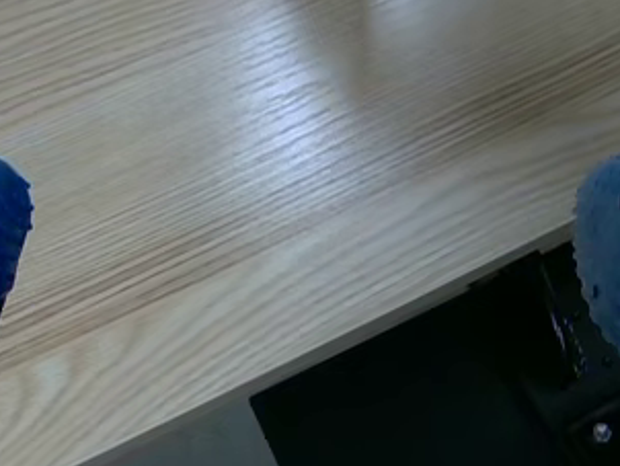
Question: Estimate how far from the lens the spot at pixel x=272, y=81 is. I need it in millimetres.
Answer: roughly 296 millimetres

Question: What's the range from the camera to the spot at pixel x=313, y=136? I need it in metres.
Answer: roughly 0.288 metres

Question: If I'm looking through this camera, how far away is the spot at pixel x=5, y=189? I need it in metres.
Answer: roughly 0.108 metres

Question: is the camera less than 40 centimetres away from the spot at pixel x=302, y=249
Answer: yes

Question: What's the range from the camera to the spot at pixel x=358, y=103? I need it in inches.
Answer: roughly 11.5 inches

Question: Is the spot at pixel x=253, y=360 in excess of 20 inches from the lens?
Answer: no

